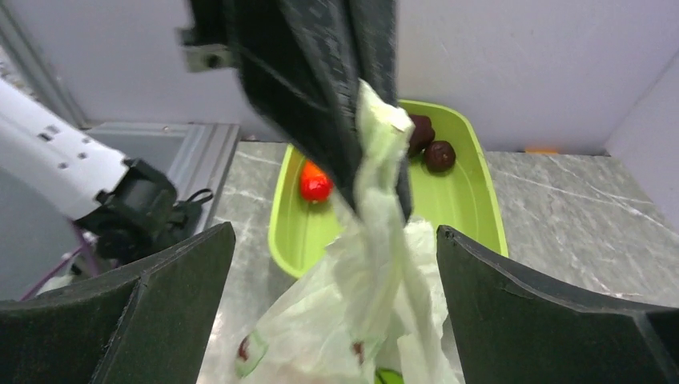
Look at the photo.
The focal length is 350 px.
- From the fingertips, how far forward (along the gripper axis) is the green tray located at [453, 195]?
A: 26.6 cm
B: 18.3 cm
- A: 26.6 cm
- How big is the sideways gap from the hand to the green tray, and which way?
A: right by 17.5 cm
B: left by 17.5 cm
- A: right by 17.5 cm
